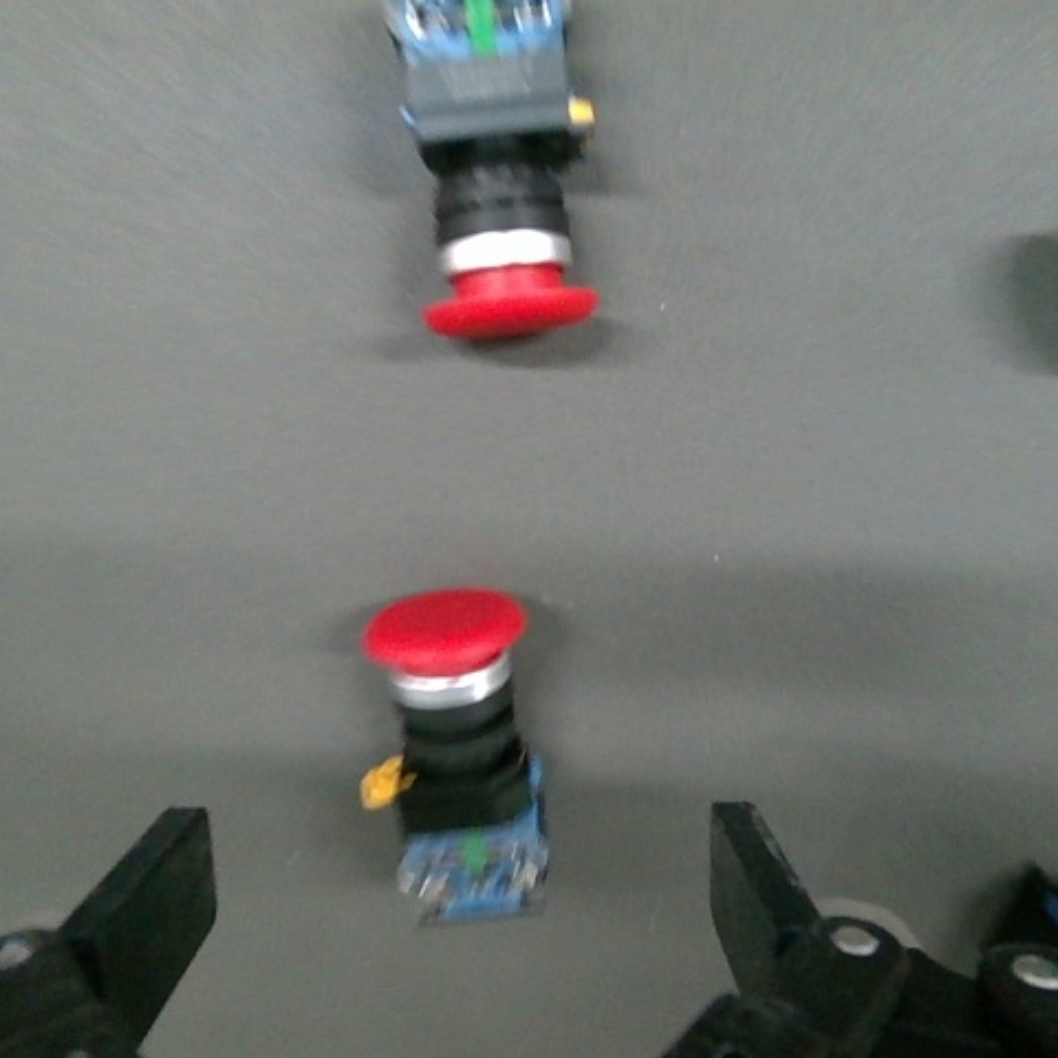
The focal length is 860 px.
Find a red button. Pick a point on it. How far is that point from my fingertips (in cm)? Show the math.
Where the fingertips would meet: at (464, 861), depth: about 16.4 cm
Red button: at (439, 633), depth: about 20.1 cm
Forward = object depth - fingertip depth = 20.1 - 16.4 = 3.7 cm
Right of the fingertips: about -0.8 cm
Down from the fingertips: about -4.0 cm
Straight-line distance = sqrt(forward^2 + right^2 + down^2) = sqrt(3.7^2 + (-0.8)^2 + (-4.0)^2) = 5.5 cm
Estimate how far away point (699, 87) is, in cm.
19.6
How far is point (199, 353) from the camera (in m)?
0.209
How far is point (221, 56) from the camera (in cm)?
19.4
